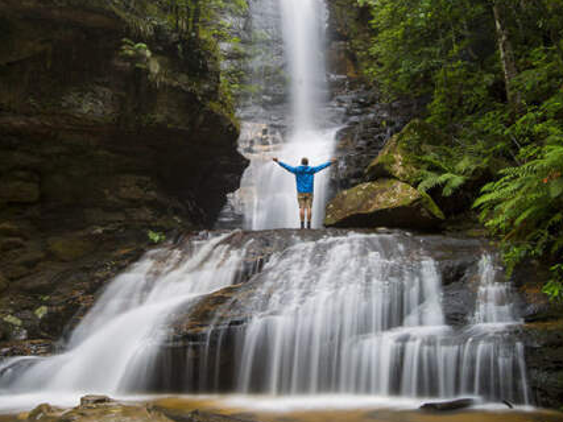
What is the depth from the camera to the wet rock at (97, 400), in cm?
439.3
